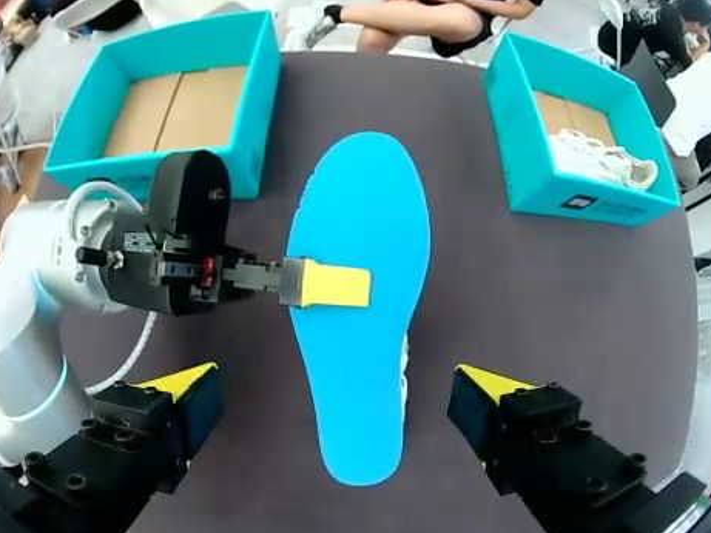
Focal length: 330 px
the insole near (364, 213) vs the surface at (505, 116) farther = the surface at (505, 116)
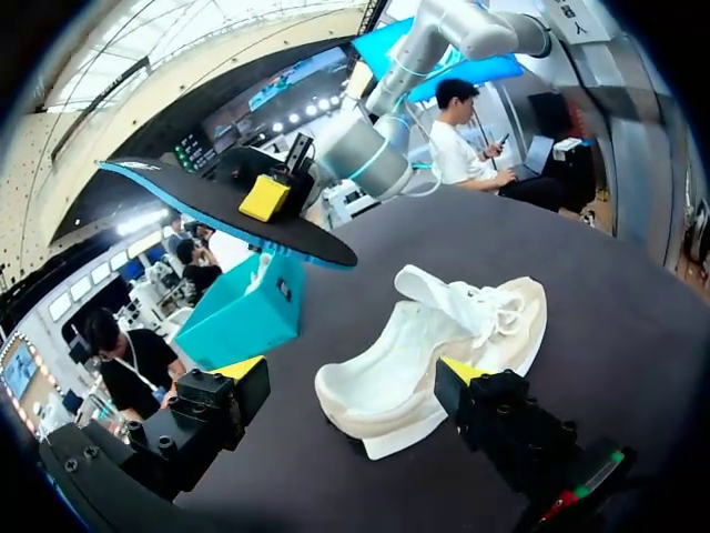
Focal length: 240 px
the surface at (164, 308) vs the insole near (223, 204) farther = the surface at (164, 308)
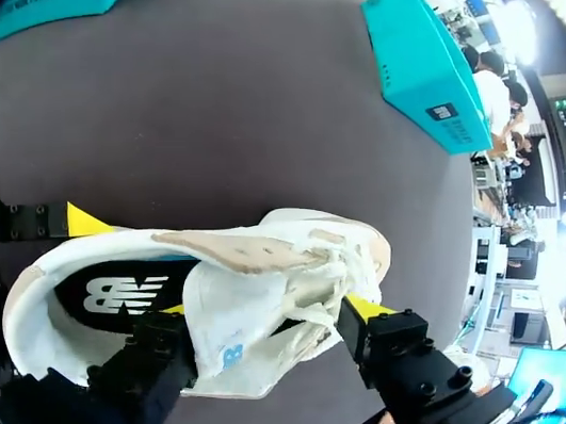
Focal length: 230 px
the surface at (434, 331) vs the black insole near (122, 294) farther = the surface at (434, 331)
